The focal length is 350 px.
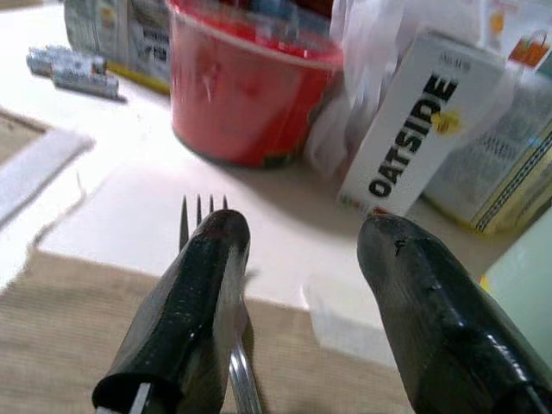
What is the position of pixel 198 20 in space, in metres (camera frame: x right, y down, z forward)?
(-0.043, -0.104, 0.196)

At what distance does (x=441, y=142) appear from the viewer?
192mm

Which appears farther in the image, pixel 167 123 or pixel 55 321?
pixel 167 123

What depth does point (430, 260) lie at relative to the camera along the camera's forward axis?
0.070 metres

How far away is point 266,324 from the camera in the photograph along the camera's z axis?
147 millimetres

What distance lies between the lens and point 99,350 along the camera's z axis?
0.119m

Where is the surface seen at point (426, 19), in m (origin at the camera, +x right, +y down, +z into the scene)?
(0.077, -0.093, 0.175)

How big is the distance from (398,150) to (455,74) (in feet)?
0.162

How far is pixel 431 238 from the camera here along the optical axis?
0.079 m

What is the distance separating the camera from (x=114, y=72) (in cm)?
31.0

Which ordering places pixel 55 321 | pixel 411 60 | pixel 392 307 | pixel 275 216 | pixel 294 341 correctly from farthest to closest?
pixel 275 216, pixel 411 60, pixel 294 341, pixel 55 321, pixel 392 307

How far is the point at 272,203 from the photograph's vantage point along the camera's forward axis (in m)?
0.222

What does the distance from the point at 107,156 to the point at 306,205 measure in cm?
12.8

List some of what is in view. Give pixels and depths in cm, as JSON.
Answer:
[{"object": "metal fork", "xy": [184, 229], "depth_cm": 18.0}, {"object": "red bowl", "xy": [246, 96], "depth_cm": 21.3}, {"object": "Oatside carton", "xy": [415, 139], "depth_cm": 19.7}]

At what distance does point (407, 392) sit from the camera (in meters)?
0.072

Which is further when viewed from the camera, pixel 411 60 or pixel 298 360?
pixel 411 60

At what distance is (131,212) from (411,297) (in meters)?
0.150

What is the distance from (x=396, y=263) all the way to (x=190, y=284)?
4.5 cm
